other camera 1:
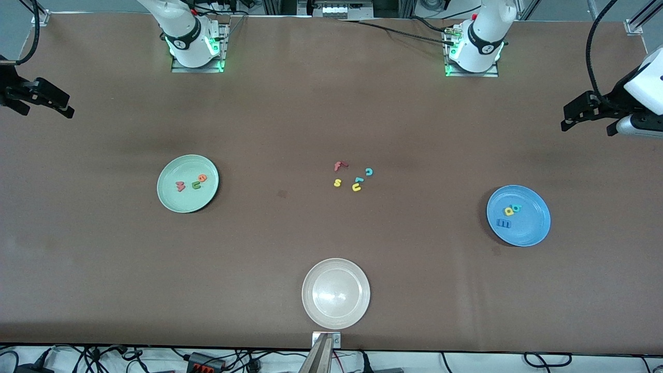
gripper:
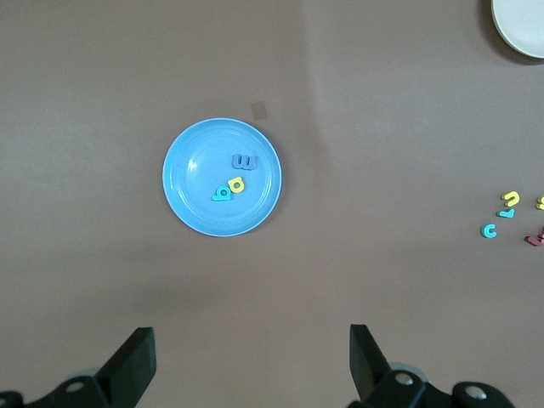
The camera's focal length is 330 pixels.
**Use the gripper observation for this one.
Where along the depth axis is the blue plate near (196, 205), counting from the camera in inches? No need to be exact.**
Around 23 in.

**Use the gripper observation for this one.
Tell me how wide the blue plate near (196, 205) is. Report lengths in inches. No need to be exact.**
About 8 in, judging by the image.

